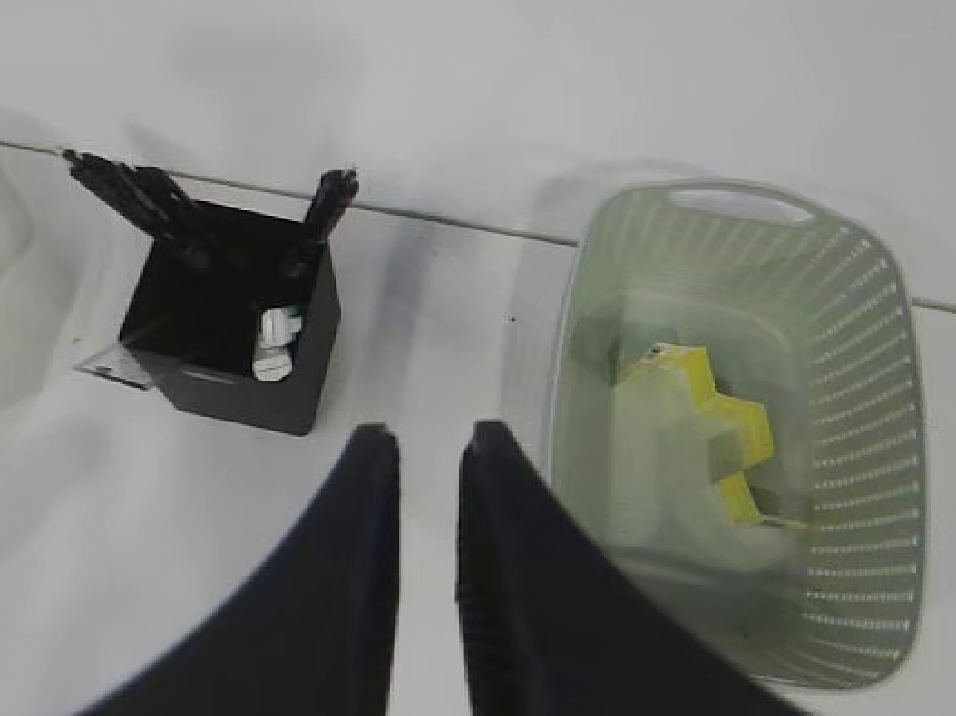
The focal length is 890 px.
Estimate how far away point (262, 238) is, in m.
0.41
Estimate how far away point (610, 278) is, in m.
0.48
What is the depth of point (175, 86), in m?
0.55
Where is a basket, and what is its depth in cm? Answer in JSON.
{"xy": [866, 463], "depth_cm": 41.5}
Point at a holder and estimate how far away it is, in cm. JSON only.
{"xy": [222, 341], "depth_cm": 39.0}
